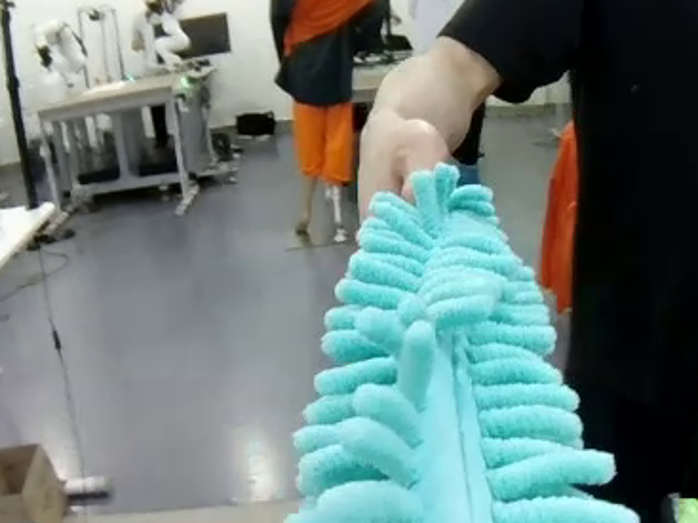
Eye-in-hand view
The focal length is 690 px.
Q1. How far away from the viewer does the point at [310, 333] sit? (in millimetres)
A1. 2782

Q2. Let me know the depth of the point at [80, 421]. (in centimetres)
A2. 235.1

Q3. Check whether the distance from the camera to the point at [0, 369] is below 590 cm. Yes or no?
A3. yes

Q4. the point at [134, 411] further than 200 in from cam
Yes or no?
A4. no

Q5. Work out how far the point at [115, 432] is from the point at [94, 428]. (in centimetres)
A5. 9.7

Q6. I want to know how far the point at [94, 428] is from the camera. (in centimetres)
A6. 229.3

